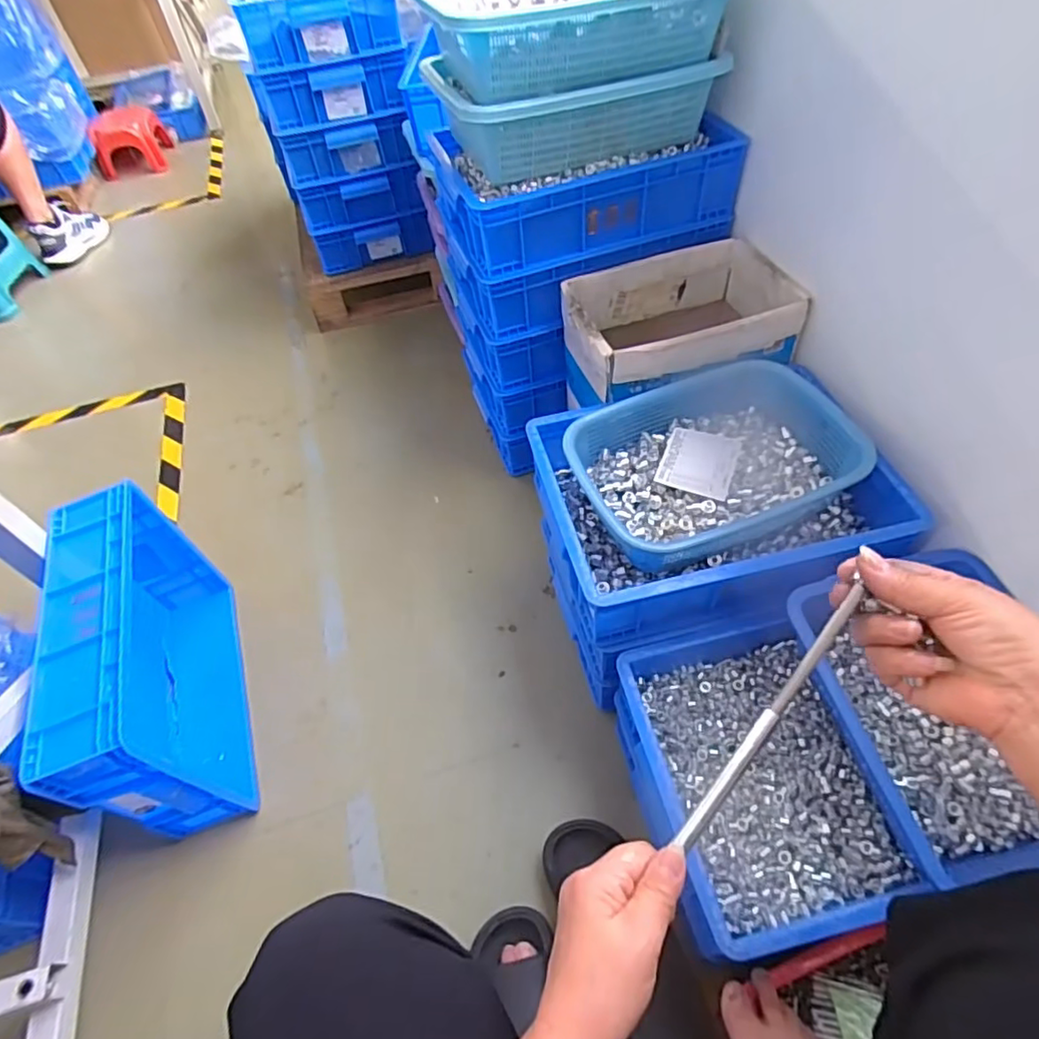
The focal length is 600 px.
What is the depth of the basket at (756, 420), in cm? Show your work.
Edges: (593, 511), (852, 420)
True size: about 35.1 cm
Size in pixels = sqrt((852 - 593)^2 + (511 - 420)^2) = 275 px
Depth = focal length * true size / size in pixels = 600 * 35.1 / 275 = 76.6 cm
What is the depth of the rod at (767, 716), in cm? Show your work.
Edges: (863, 585), (677, 850)
True size: about 19.7 cm
Size in pixels = sqrt((863 - 677)^2 + (850 - 585)^2) = 324 px
Depth = focal length * true size / size in pixels = 600 * 19.7 / 324 = 36.5 cm
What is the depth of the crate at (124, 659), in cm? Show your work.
Edges: (133, 482), (135, 824)
True size: about 46.6 cm
Size in pixels = sqrt((135 - 133)^2 + (824 - 482)^2) = 342 px
Depth = focal length * true size / size in pixels = 600 * 46.6 / 342 = 81.8 cm
